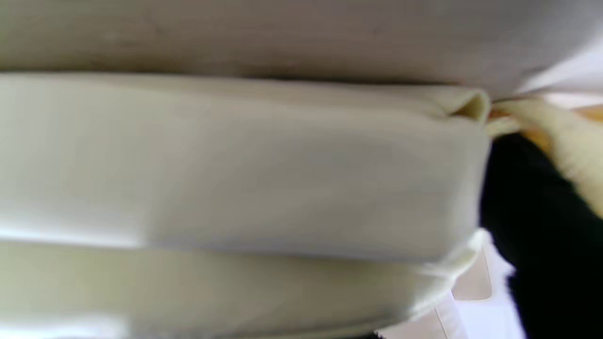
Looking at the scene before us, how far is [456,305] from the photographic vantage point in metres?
0.428
